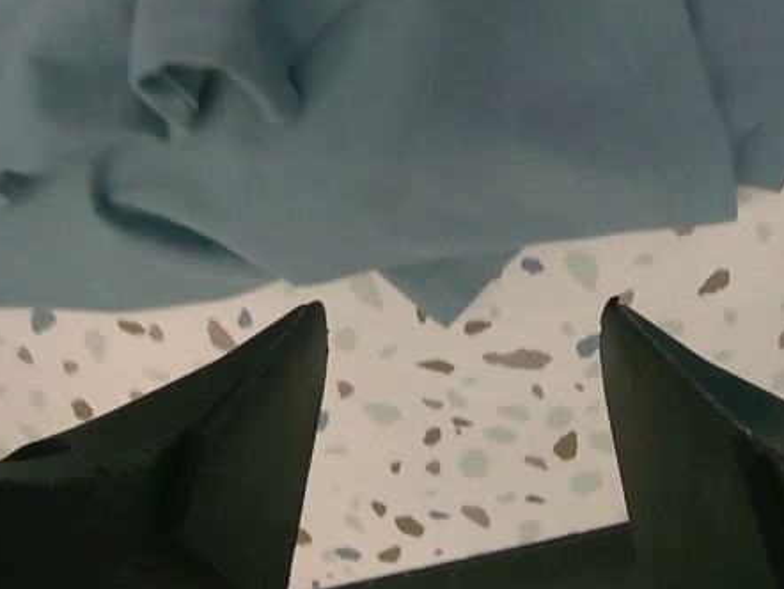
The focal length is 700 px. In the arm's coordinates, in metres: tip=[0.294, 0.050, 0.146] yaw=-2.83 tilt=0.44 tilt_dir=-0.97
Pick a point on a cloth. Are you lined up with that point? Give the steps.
Cloth: pixel (419, 100)
Spot straight below the gripper: (510, 128)
Gap right in the picture: about -0.033 m
Gap up in the picture: about 0.012 m
Picture right, in the arm's axes = (cos(yaw), sin(yaw)) = (cos(-2.83), sin(-2.83)) = (-0.952, -0.307)
Picture up, in the arm's axes = (-sin(yaw), cos(yaw)) = (0.307, -0.952)
Move = gap right * picture right + gap up * picture up = -0.033 * (-0.952, -0.307) + 0.012 * (0.307, -0.952) = (0.035, -0.001) m
New position = tip + move = (0.294, 0.050) + (0.035, -0.001) = (0.329, 0.049) m
Length of the move = sqrt(0.035^2 + (-0.001)^2) = 0.035 m
Lined up (within 0.02 m)? 0.035 >= 0.02, so no
